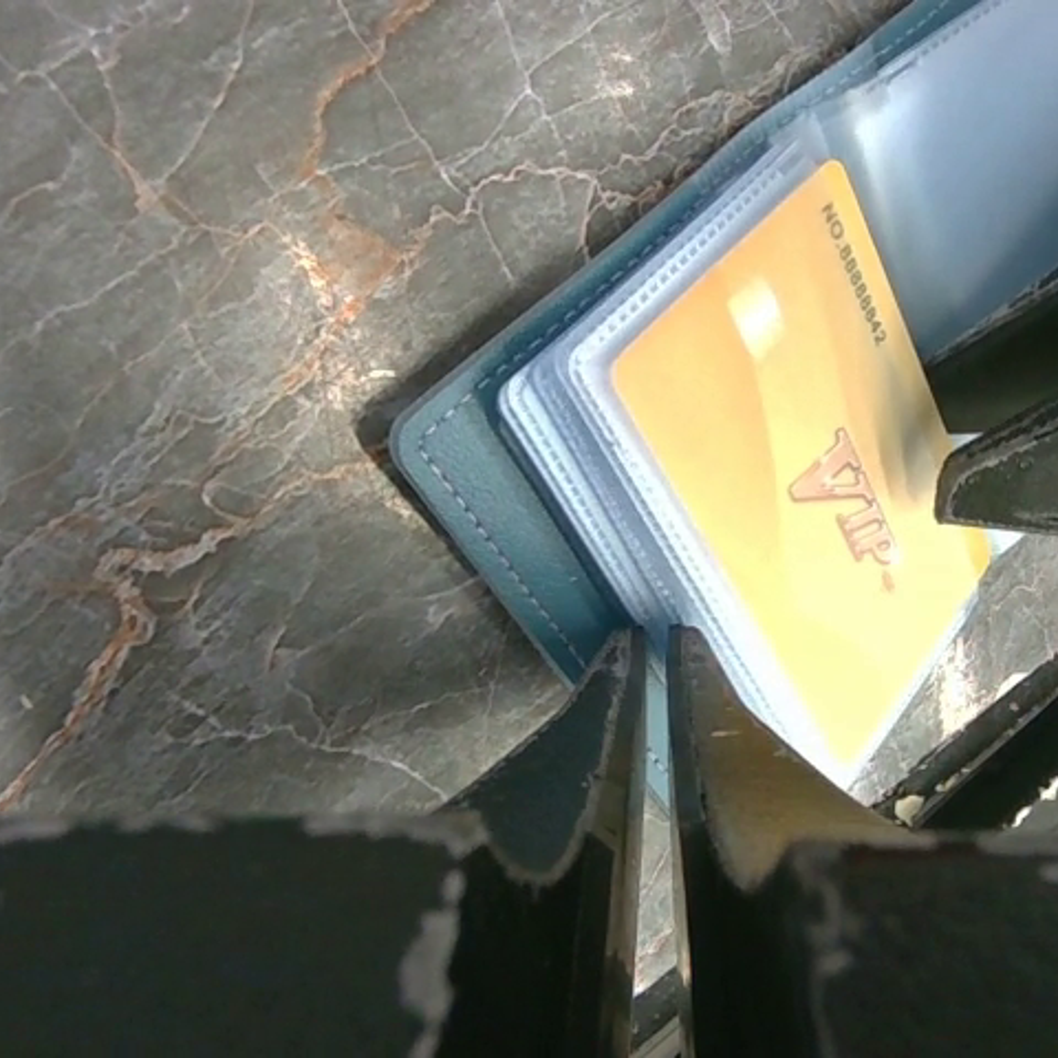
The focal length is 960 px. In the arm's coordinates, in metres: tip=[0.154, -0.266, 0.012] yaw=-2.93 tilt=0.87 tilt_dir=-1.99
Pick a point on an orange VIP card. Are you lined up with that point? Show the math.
Orange VIP card: pixel (772, 391)
Going straight down, the gripper lands at: (631, 639)
Offset right in the picture ≈ 0.015 m
Offset up in the picture ≈ 0.040 m
Picture right, in the arm's axes = (cos(yaw), sin(yaw)) = (cos(-2.93), sin(-2.93)) = (-0.978, -0.210)
Picture up, in the arm's axes = (-sin(yaw), cos(yaw)) = (0.210, -0.978)
Move = offset right × picture right + offset up × picture up = 0.015 × (-0.978, -0.210) + 0.040 × (0.210, -0.978) = (-0.006, -0.042) m
New position = tip + move = (0.154, -0.266) + (-0.006, -0.042) = (0.148, -0.308) m
Length of the move = √((-0.006)² + (-0.042)²) = 0.042 m
Lined up (within 0.02 m)? 0.042 ≥ 0.02, so no
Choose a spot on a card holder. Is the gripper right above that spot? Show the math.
Card holder: pixel (999, 98)
Going straight down, the gripper lands at: (631, 639)
Offset right in the picture ≈ 0.070 m
Offset up in the picture ≈ 0.087 m
Picture right, in the arm's axes = (cos(yaw), sin(yaw)) = (cos(-2.93), sin(-2.93)) = (-0.978, -0.210)
Picture up, in the arm's axes = (-sin(yaw), cos(yaw)) = (0.210, -0.978)
Move = offset right × picture right + offset up × picture up = 0.070 × (-0.978, -0.210) + 0.087 × (0.210, -0.978) = (-0.050, -0.100) m
New position = tip + move = (0.154, -0.266) + (-0.050, -0.100) = (0.104, -0.366) m
Length of the move = √((-0.050)² + (-0.100)²) = 0.112 m
Lined up (within 0.02 m)? 0.112 ≥ 0.02, so no
